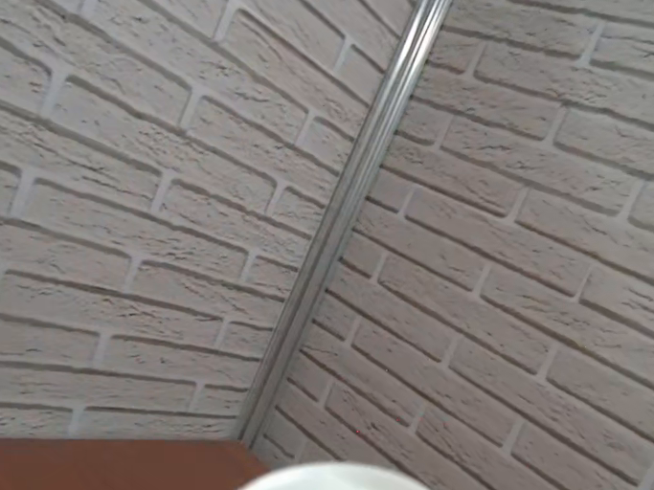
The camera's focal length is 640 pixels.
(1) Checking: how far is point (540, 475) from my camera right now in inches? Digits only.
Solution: 27.8
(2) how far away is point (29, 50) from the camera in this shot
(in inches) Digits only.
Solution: 24.0
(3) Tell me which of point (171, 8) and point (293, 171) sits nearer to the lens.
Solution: point (171, 8)
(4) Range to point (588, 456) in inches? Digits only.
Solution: 26.8
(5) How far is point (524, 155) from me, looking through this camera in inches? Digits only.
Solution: 31.7
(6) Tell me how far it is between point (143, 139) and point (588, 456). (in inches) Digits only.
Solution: 22.8
